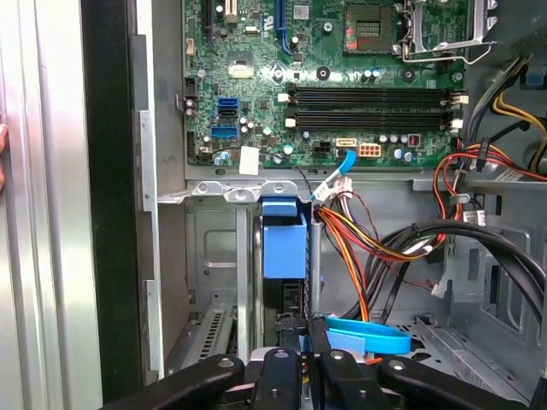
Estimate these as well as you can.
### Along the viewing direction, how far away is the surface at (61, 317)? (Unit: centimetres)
34.0 cm

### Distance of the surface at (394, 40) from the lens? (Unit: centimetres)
30.1 cm

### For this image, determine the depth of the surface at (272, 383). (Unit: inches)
3.7 in

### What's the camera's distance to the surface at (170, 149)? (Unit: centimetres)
27.3 cm

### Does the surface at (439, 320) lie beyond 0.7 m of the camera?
nope

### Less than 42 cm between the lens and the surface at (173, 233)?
yep

